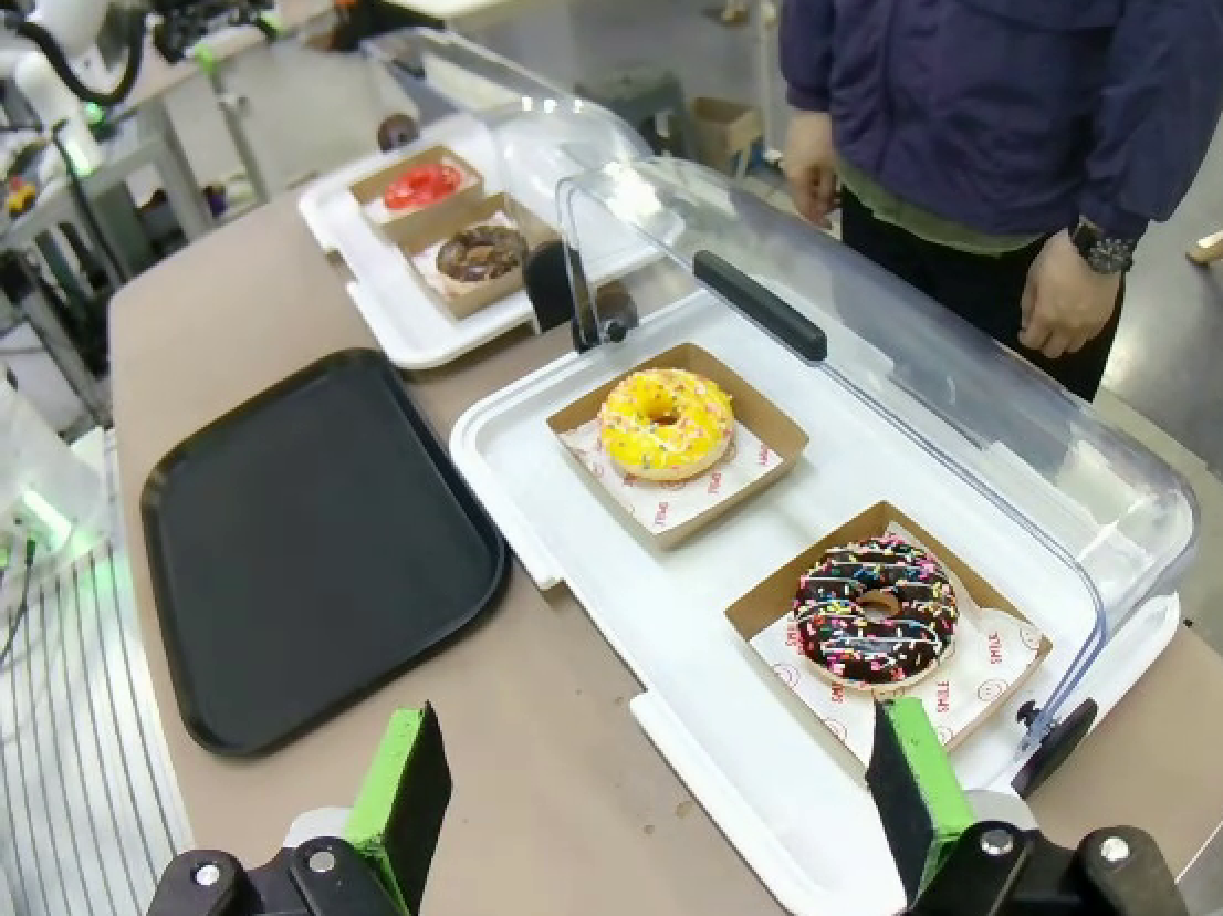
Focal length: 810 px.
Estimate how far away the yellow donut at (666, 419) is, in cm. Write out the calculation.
Real size: about 9.4 cm
Edges: (600, 424), (733, 424)
Apparent size = 733 - 600 = 133 px
Depth = focal length * real size / apparent size = 810 * 9.4 / 133 = 57.2 cm
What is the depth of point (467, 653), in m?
0.537
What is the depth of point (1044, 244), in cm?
63.3
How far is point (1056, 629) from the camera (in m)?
0.438
